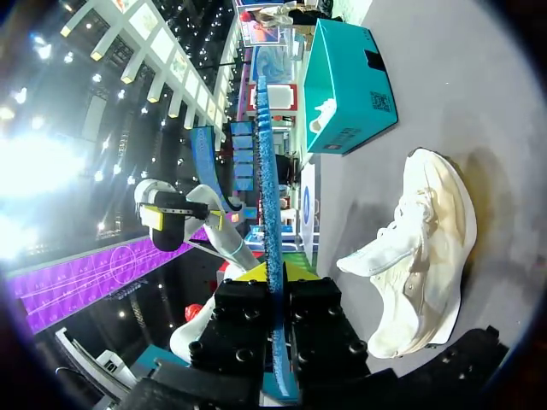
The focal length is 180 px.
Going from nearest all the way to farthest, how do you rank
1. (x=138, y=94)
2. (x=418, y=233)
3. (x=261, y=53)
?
1. (x=418, y=233)
2. (x=138, y=94)
3. (x=261, y=53)

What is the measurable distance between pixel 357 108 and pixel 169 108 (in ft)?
24.976

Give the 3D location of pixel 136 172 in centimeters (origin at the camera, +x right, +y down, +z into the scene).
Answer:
(-462.1, -79.4, 460.7)

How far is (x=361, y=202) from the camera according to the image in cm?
48.2

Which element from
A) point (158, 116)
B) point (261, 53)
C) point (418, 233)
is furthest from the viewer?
point (261, 53)

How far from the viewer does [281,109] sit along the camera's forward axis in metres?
7.397

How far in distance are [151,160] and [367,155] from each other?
6.814 m

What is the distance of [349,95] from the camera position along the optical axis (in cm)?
27.7

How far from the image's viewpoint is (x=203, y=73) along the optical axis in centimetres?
668.4

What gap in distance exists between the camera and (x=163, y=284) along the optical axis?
554.0 cm

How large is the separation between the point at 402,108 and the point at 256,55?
847.4 centimetres

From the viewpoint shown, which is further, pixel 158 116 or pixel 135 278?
pixel 158 116

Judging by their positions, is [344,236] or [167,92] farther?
[167,92]

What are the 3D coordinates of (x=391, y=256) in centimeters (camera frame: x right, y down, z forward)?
(10.6, 5.6, 13.6)

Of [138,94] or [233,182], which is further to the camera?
[233,182]

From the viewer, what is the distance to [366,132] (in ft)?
1.232

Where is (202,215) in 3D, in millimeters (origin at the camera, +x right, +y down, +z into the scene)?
(-139, 36, 316)

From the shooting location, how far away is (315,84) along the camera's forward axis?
23.86 inches

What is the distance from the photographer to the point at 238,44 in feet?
22.430

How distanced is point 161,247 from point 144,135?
657.1cm

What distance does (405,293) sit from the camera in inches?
5.01

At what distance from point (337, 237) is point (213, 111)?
8.705 m

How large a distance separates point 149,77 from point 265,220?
7471mm
